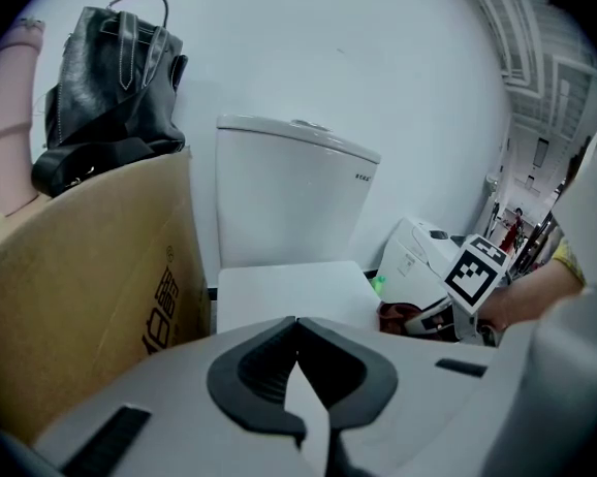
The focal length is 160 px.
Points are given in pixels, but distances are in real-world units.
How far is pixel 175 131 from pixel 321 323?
41.7 centimetres

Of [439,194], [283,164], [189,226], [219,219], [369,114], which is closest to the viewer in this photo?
[283,164]

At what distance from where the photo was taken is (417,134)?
1.808ft

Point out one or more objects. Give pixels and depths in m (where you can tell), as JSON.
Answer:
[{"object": "cloth", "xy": [401, 317], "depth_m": 0.235}, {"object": "black bag", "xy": [113, 86]}, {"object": "tall cardboard box", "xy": [82, 282]}]

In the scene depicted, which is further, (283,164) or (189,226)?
(189,226)

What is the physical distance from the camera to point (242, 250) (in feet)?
1.111

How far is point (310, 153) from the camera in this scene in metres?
0.272

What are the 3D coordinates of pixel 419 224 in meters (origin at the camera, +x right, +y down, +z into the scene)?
(0.614, -0.075, 0.676)

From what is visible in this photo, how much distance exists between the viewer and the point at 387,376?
4.2 centimetres

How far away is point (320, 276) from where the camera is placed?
35.2 centimetres

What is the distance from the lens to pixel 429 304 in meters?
0.560

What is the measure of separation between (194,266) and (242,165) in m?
0.366

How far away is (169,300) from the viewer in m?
0.238

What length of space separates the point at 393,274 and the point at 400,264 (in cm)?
7.2

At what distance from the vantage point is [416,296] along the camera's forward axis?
61.9 cm

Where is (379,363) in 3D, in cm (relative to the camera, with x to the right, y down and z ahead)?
(3.4, 5.2, 5.0)

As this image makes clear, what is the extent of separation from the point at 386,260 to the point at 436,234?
30.1 centimetres

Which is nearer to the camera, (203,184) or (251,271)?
(251,271)
